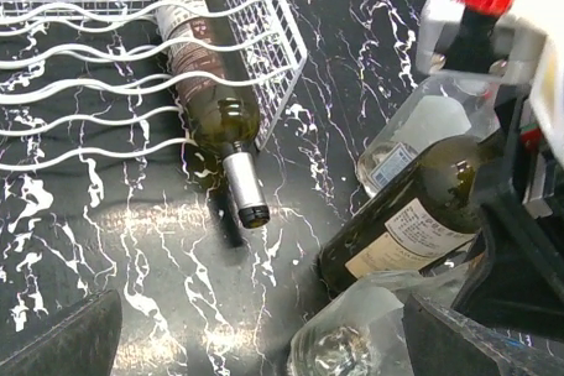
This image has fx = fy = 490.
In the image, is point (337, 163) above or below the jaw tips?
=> above
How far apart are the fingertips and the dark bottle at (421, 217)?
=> approximately 234 mm
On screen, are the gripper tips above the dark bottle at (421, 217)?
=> no
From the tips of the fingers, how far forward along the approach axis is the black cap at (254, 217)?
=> approximately 227 mm
